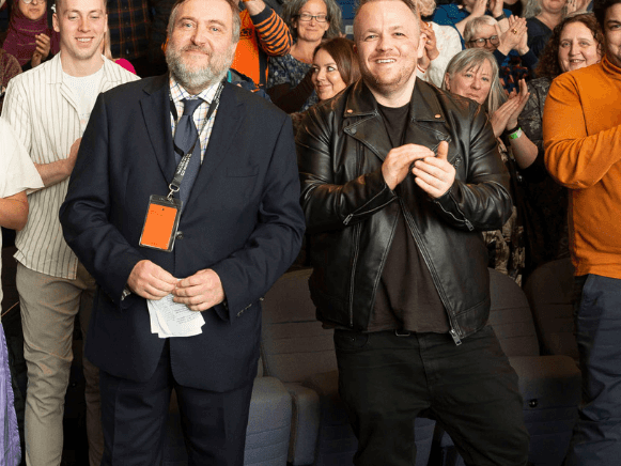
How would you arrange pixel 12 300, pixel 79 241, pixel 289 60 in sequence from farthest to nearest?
pixel 289 60 > pixel 12 300 > pixel 79 241

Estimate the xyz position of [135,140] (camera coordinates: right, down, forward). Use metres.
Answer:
(-0.40, -0.21, 2.13)

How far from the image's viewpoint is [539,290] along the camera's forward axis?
11.6 feet

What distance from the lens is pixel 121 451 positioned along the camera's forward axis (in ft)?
7.07

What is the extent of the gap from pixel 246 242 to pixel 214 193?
0.45ft

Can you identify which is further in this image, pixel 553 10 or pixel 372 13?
pixel 553 10

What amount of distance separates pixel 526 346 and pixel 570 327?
16 centimetres

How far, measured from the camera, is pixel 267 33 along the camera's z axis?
12.0ft

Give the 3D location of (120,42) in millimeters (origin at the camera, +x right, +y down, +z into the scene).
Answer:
(-810, -817, 3917)

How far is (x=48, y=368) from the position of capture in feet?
8.61

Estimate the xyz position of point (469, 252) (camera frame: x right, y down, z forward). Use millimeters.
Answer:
(373, 45, 2402)

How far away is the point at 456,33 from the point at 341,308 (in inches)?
92.2

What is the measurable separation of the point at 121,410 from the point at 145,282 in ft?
1.17

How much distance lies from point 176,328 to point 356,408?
0.54 metres

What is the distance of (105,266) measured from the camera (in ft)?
6.71

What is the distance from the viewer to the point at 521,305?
11.5ft

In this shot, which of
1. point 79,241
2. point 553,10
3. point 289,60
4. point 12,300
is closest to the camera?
point 79,241

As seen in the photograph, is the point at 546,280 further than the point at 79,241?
Yes

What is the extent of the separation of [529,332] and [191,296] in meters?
1.80

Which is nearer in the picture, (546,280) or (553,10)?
(546,280)

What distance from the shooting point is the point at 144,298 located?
2097 millimetres

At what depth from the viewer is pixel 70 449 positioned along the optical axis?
10.4ft

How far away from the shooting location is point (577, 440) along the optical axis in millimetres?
2650
